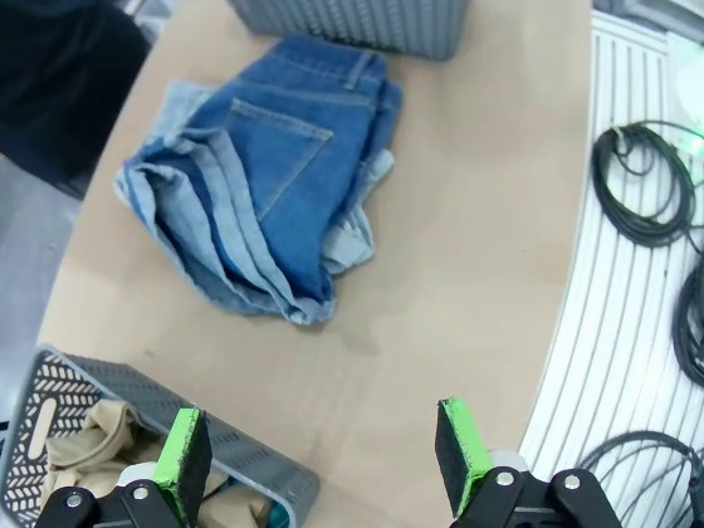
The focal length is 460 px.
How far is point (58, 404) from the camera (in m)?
0.44
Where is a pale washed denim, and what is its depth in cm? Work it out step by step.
Location: (242, 198)
Edges: (171, 138), (361, 200)
Apparent size = sqrt((361 - 171)^2 + (200 - 138)^2) = 200 px
Actual size ≈ 19.6 cm
Distance from the camera = focal length * actual size / apparent size = 460 * 19.6 / 200 = 45.1 cm
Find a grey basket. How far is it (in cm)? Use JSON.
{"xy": [400, 6], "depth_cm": 40.7}
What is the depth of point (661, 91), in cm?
53.1
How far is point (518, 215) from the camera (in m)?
0.43
